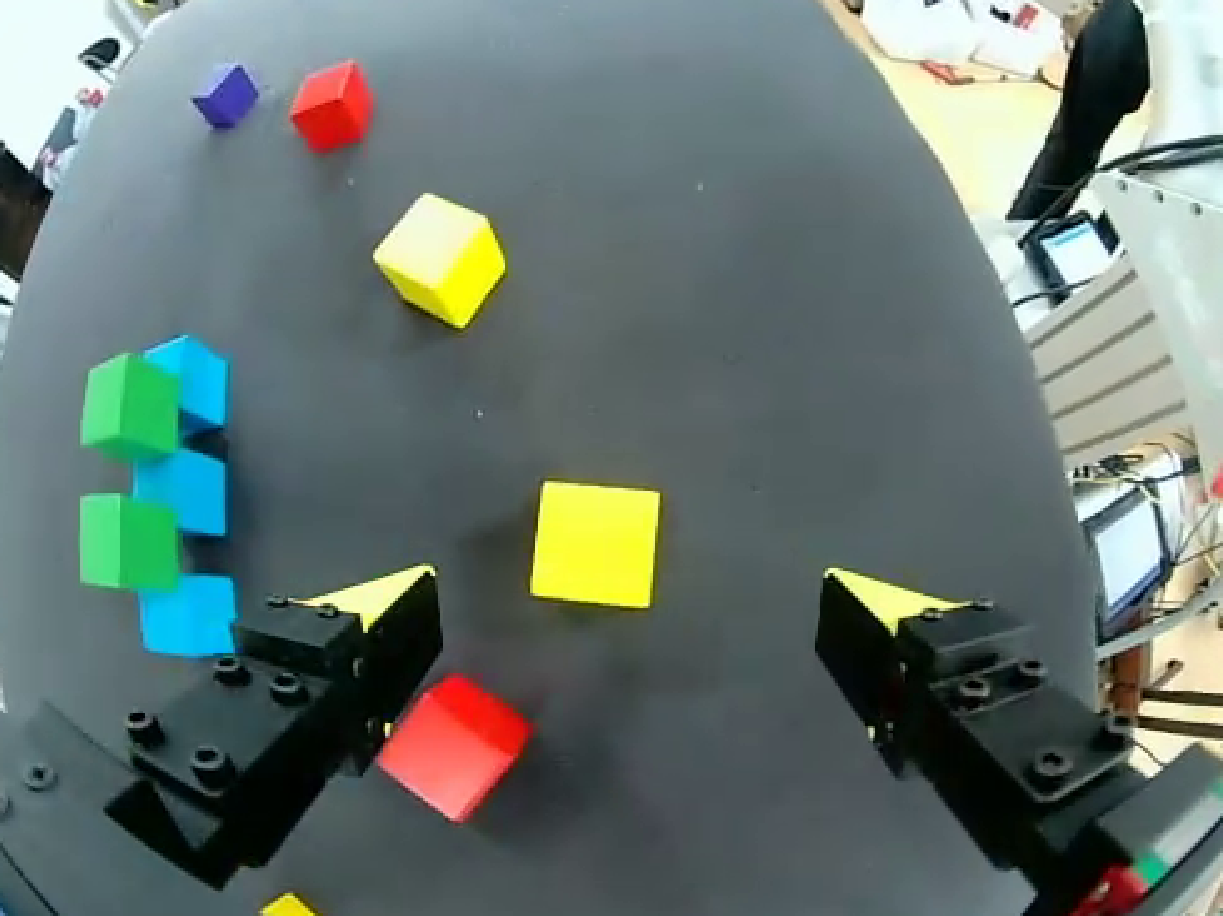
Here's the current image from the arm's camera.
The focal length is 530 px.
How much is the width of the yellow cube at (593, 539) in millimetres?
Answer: ~30 mm
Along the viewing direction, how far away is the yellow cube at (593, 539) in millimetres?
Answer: ~127 mm
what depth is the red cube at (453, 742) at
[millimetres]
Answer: ~111 mm
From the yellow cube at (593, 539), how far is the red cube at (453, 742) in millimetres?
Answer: ~70 mm
